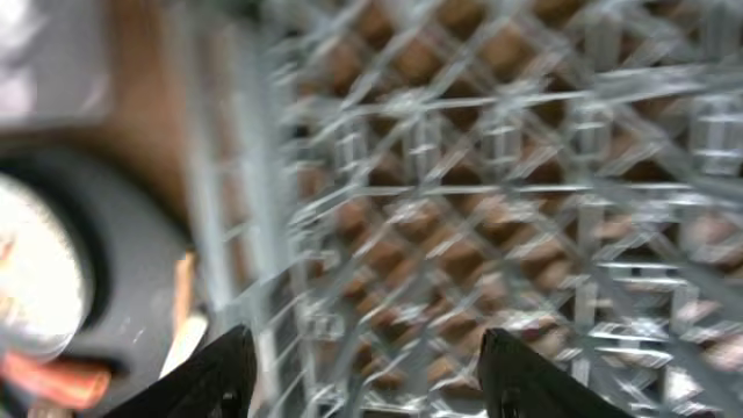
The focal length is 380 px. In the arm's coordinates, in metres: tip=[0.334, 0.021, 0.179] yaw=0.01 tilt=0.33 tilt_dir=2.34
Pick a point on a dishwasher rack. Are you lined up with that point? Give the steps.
Dishwasher rack: at (466, 156)
Spot straight below the gripper: (427, 211)
Gap right in the image ≈ 0.024 m
Gap up in the image ≈ 0.039 m
Image right, in the arm's axes = (cos(yaw), sin(yaw)) = (cos(0.01), sin(0.01)) = (1.000, 0.010)
Image up, in the arm's axes = (-sin(yaw), cos(yaw)) = (-0.010, 1.000)
Move = gap right × image right + gap up × image up = 0.024 × (1.000, 0.010) + 0.039 × (-0.010, 1.000) = (0.024, 0.039) m
Goal = tip + move = (0.334, 0.021) + (0.024, 0.039) = (0.358, 0.060) m
Length of the move = √(0.024² + 0.039²) = 0.046 m
Lined up (within 0.02 m)? 0.046 ≥ 0.02, so no
